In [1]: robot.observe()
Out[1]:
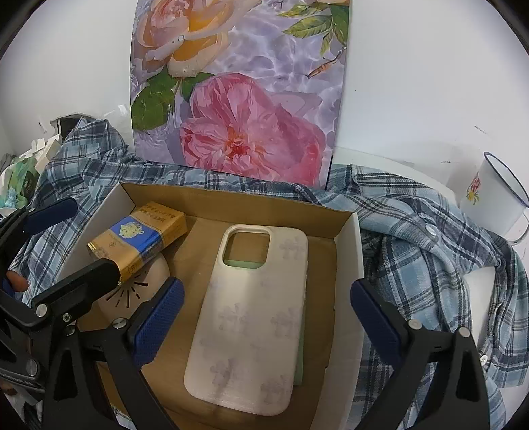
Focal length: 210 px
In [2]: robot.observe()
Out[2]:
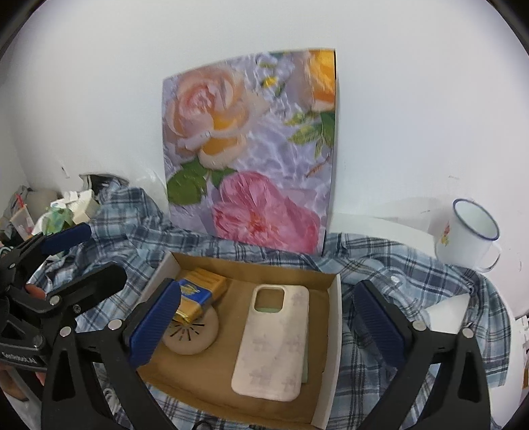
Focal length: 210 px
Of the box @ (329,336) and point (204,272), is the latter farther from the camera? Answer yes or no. yes
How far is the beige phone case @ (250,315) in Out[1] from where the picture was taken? Around 12.8 centimeters.
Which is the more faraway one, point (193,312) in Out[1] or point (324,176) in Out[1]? Point (324,176) in Out[1] is deeper.
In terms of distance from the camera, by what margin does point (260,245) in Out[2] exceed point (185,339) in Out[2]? Looks like 13.4 centimeters.
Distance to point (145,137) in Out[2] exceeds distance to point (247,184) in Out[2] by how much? Point (145,137) in Out[2] sits 10.4 centimeters further back.
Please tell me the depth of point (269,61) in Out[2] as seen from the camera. Approximately 22.8 centimeters.
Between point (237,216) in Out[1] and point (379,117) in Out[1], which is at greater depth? Point (379,117) in Out[1] is farther.
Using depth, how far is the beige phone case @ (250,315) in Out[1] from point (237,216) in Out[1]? That's roughly 9.0 centimeters.
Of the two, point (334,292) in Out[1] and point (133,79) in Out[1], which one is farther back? Point (133,79) in Out[1] is further away.
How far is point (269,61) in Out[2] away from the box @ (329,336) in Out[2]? About 35.6 centimeters apart.
